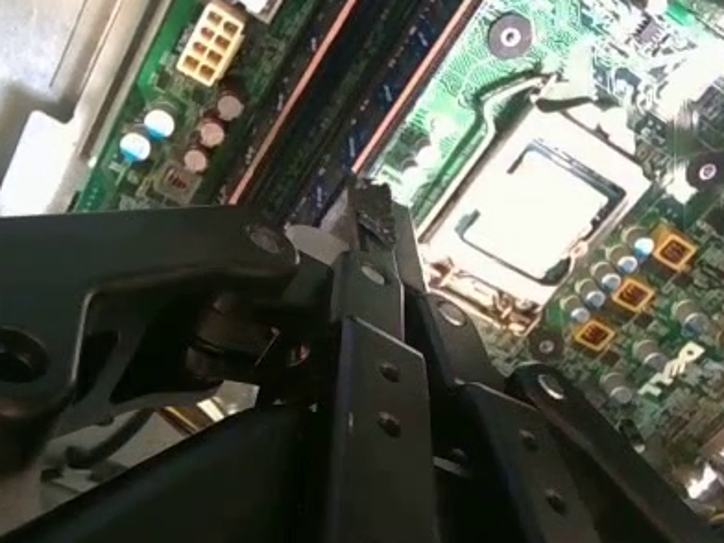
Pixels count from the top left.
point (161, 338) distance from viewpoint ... 103mm
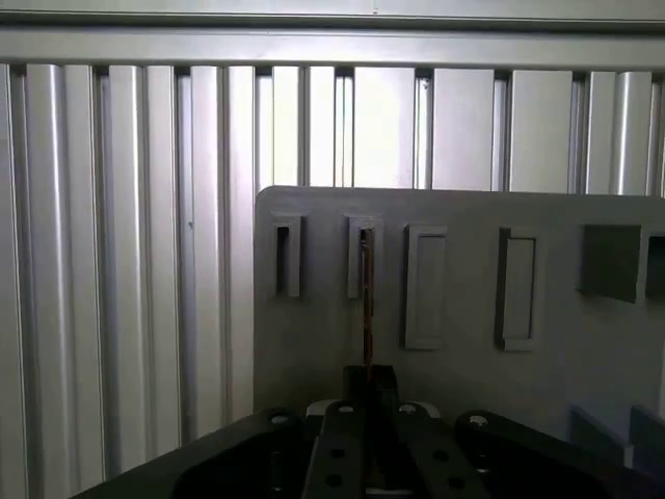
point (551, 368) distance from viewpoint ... 203mm
